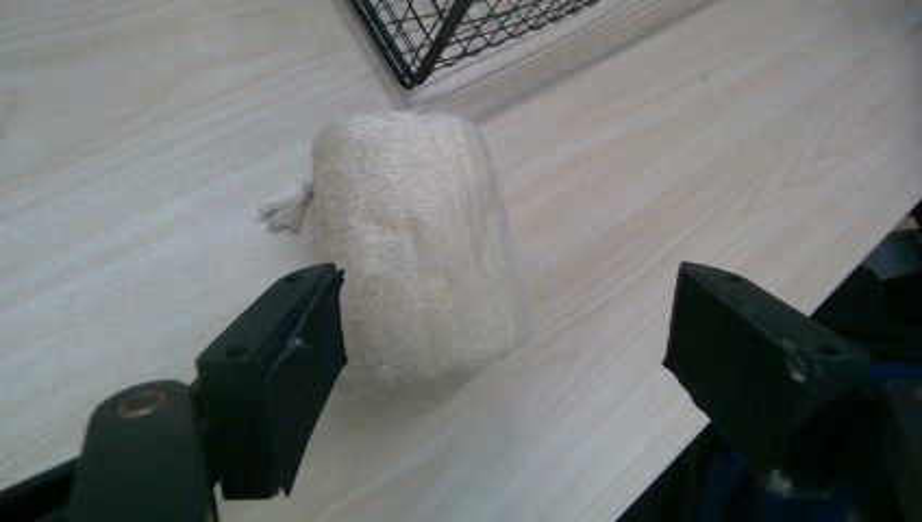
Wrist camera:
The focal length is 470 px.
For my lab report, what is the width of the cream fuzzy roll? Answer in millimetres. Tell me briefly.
My estimate is 51 millimetres.
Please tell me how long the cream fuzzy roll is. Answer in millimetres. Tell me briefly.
Probably 72 millimetres.
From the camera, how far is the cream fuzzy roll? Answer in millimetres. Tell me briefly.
Around 129 millimetres.
